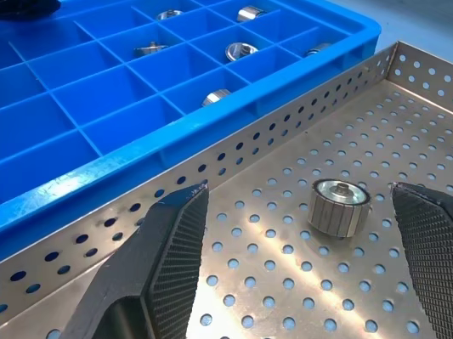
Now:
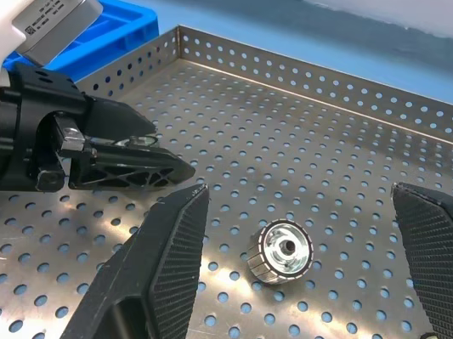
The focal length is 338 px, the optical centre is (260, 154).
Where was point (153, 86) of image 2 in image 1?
[354, 111]
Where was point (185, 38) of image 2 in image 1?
[402, 58]
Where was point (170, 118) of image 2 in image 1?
[372, 160]
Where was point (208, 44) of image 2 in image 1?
[430, 71]
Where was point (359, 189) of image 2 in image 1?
out of view
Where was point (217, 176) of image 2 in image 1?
hidden
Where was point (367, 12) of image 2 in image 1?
out of view
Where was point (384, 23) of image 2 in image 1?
out of view
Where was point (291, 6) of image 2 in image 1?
out of view
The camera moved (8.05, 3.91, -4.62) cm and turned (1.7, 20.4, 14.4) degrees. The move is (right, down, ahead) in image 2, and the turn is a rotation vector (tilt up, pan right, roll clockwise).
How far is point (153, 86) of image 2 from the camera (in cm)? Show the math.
In image 1: (354, 111)
Lens distortion: small
With the camera's turn undone = (354, 111) rotated by (-1.7, -20.4, -14.4) degrees = (220, 116)
Disparity in x = 220 - 153 = 67 px
Pixels from centre = 220 - 260 = -40 px
Depth = (focal length * move right - pixels from centre * move ahead) / disparity = (338 * 8.05 - (-40) * (-4.62)) / 67 = (2720.9 - 184.8) / 67 = 2536.1 / 67 = 37.9 cm
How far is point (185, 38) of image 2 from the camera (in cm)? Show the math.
In image 1: (402, 58)
Lens distortion: small
With the camera's turn undone = (402, 58) rotated by (-1.7, -20.4, -14.4) degrees = (250, 59)
Disparity in x = 250 - 185 = 65 px
Pixels from centre = 250 - 260 = -10 px
Depth = (focal length * move right - pixels from centre * move ahead) / disparity = (338 * 8.05 - (-10) * (-4.62)) / 65 = (2720.9 - 46.2) / 65 = 2674.7 / 65 = 41.1 cm
